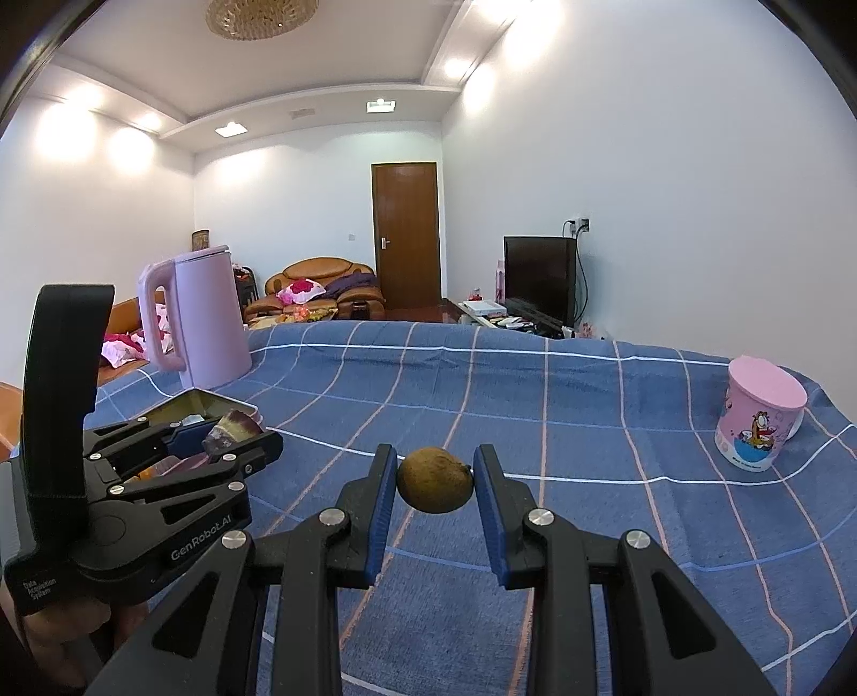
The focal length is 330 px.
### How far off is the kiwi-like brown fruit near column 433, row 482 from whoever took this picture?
~10.8 centimetres

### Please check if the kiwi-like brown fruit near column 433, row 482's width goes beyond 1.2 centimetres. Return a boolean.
true

